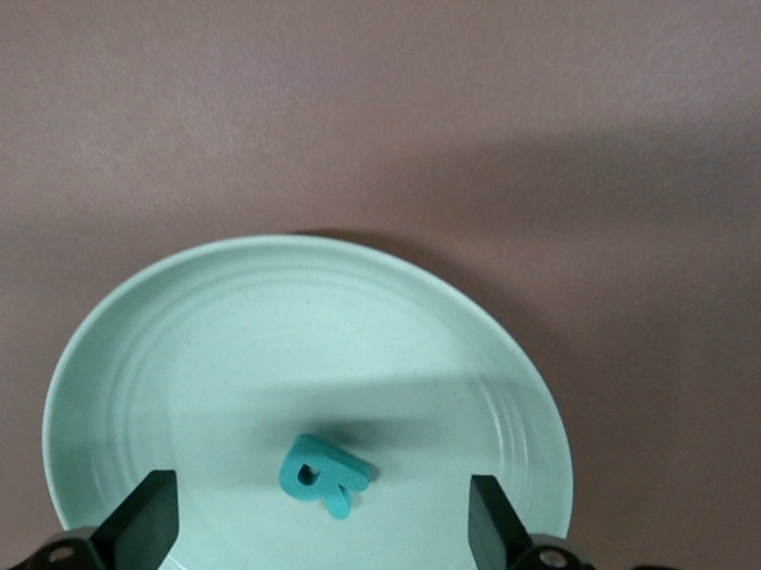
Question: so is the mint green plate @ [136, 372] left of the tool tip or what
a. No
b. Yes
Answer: b

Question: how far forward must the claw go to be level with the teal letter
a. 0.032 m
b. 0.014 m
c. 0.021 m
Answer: a

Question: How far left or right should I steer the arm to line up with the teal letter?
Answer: 0.003 m to the left.

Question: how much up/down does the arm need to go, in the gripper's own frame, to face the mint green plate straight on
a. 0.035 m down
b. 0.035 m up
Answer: b

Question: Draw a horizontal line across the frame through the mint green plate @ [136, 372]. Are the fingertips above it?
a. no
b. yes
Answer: a

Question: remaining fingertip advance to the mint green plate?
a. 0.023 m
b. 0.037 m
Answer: b

